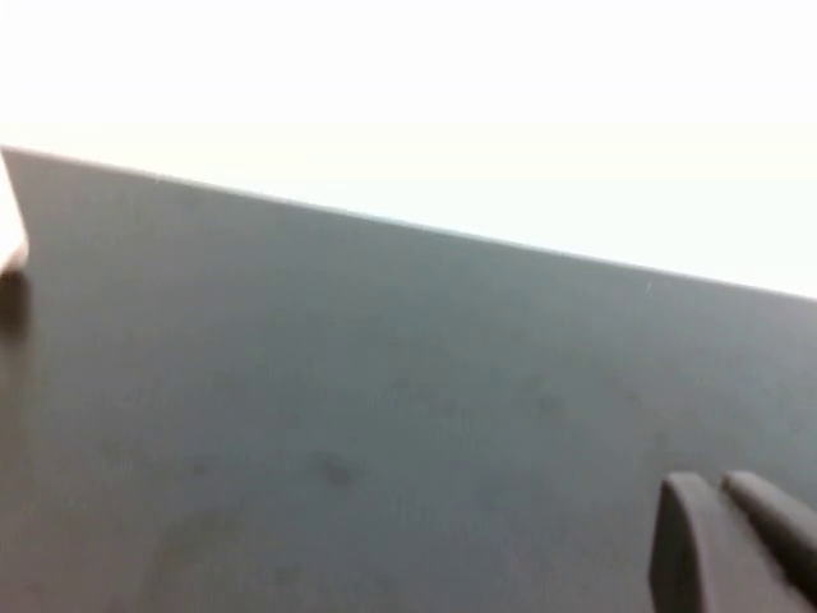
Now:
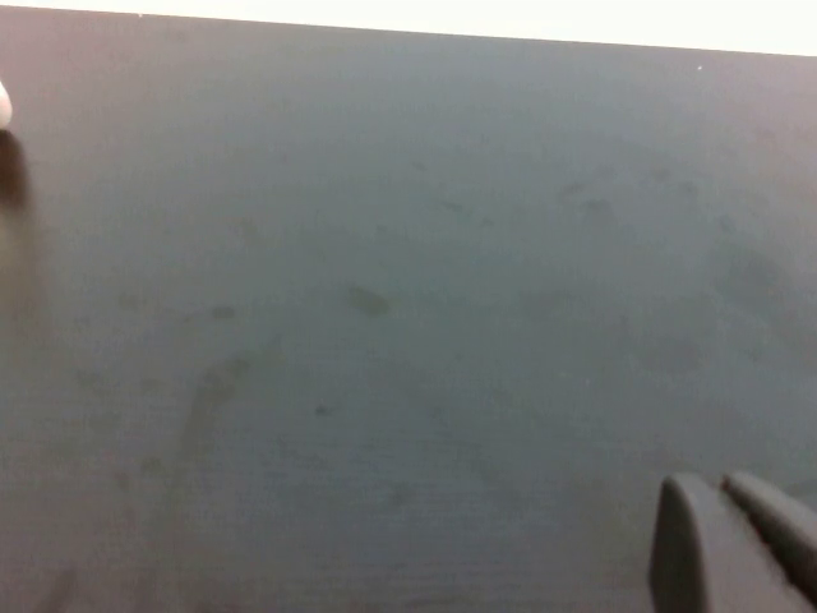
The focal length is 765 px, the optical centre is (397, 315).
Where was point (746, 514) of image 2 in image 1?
on the gripper
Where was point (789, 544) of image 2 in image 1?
on the gripper
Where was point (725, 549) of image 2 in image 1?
on the gripper
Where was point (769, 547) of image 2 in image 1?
on the gripper
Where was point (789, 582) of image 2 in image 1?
on the gripper
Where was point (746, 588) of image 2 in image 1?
on the gripper
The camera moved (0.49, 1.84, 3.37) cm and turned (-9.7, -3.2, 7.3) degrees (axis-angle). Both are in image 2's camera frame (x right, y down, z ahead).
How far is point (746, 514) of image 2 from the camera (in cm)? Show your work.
Same point in image 1: it moves with the camera, so can't triangulate
Depth by eye ≈ 9.9 cm
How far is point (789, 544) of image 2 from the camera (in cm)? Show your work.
Same point in image 1: it moves with the camera, so can't triangulate
Depth by eye ≈ 9.3 cm
